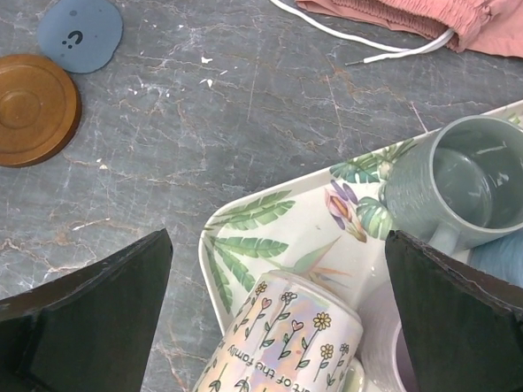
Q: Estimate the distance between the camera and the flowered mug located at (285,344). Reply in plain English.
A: Roughly 235mm.
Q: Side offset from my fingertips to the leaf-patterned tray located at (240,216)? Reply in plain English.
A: From here, 35mm left.
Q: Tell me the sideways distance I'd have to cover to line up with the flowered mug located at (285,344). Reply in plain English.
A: I'd say 4mm right.
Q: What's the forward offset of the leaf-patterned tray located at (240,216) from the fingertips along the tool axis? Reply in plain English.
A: Roughly 121mm ahead of the tips.
